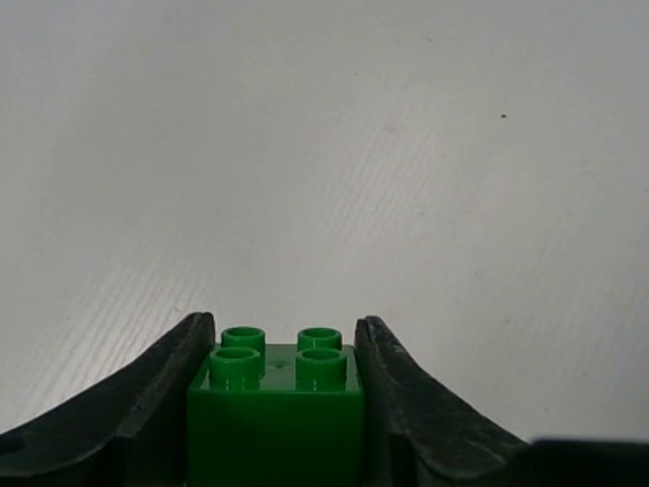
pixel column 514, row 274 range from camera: 12.2 in.
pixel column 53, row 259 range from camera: 12.6 in.
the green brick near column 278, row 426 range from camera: 4.2 in.
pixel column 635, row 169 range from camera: 12.5 in.
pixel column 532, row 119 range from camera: 12.8 in.
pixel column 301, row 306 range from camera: 12.2 in.
